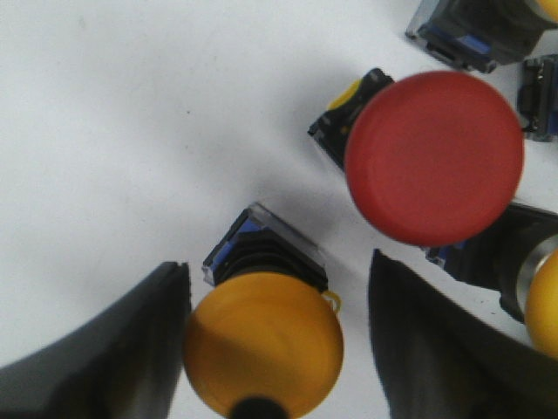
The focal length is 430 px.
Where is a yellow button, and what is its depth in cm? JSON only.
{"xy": [264, 336], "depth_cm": 9.8}
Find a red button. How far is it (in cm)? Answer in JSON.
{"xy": [434, 153], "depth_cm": 9.2}
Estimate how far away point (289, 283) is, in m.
0.100
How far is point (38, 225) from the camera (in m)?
0.168
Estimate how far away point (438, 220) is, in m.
0.095
